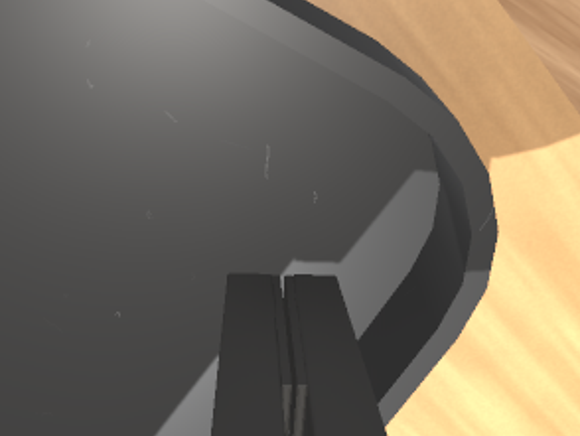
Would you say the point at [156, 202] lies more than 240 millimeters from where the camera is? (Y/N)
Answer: N
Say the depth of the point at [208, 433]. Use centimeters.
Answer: 15.9 centimeters
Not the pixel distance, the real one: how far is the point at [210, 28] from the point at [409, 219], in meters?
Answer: 0.053 meters
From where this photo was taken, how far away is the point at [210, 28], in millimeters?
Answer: 116 millimeters
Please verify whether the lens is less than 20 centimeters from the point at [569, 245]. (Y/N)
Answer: Y
